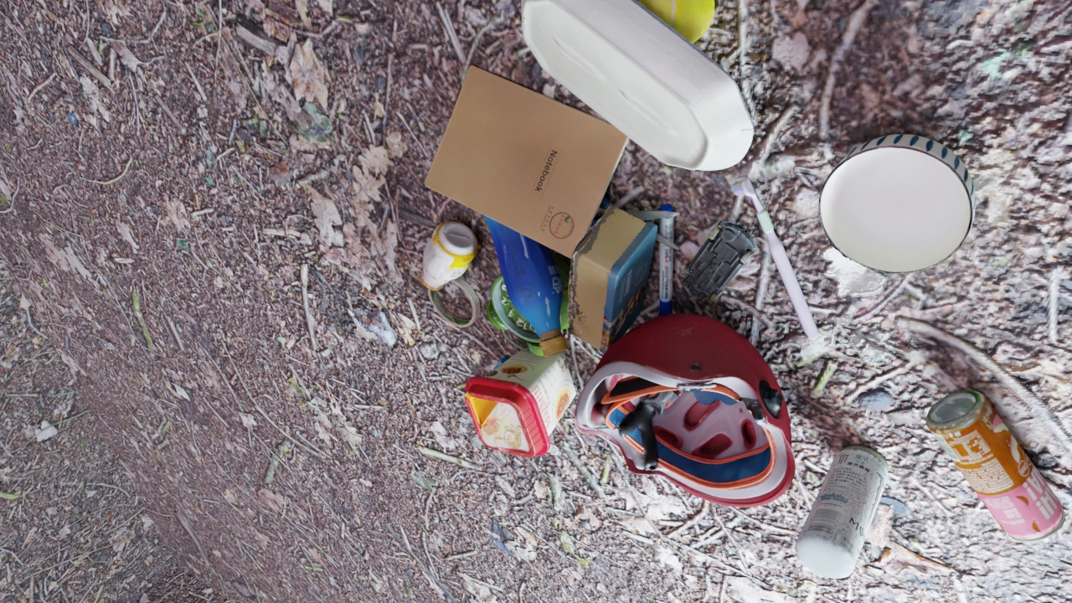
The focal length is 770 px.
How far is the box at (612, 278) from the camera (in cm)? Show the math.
Endpoints: (623, 210), (594, 347)
Real span ≈ 15.3 cm
Span in the image = √((623 - 594)² + (347 - 210)²) = 140 px
Depth = focal length × real span / span in the image = 770 × 15.3 / 140 = 84.2 cm
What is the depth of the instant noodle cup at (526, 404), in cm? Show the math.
Endpoints: (464, 394), (575, 394)
Real span ≈ 15.1 cm
Span in the image = 575 - 464 = 111 px
Depth = focal length × real span / span in the image = 770 × 15.1 / 111 = 104.7 cm
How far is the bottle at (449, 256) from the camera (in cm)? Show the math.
Endpoints: (465, 224), (429, 289)
Real span ≈ 9.9 cm
Span in the image = √((465 - 429)² + (289 - 224)²) = 74 px
Depth = focal length × real span / span in the image = 770 × 9.9 / 74 = 103.0 cm
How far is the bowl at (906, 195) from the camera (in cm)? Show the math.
Endpoints: (819, 203), (973, 203)
Real span ≈ 12.9 cm
Span in the image = 973 - 819 = 154 px
Depth = focal length × real span / span in the image = 770 × 12.9 / 154 = 64.5 cm
